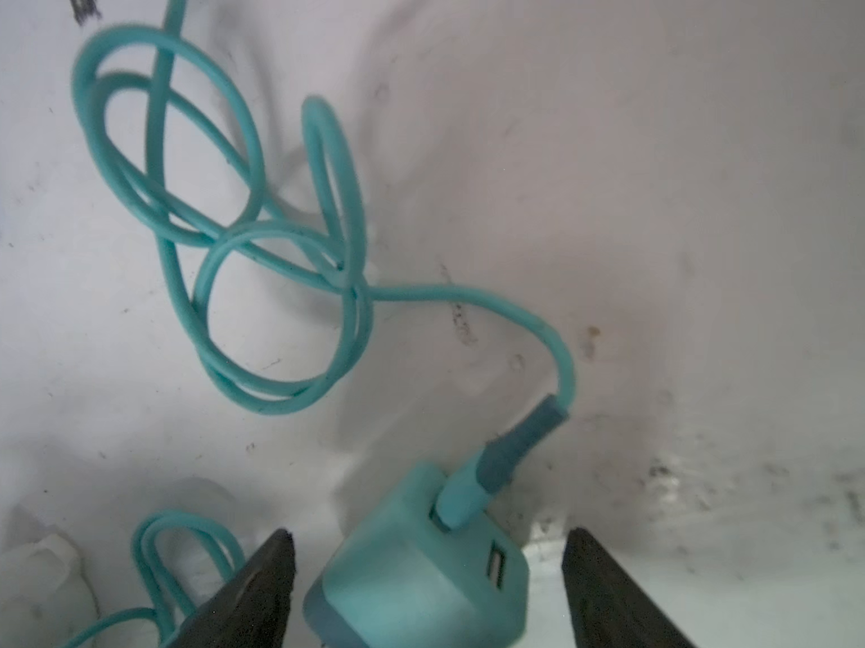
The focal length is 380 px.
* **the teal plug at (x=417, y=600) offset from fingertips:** 0.2 centimetres to the left, 0.1 centimetres down and 1.1 centimetres back
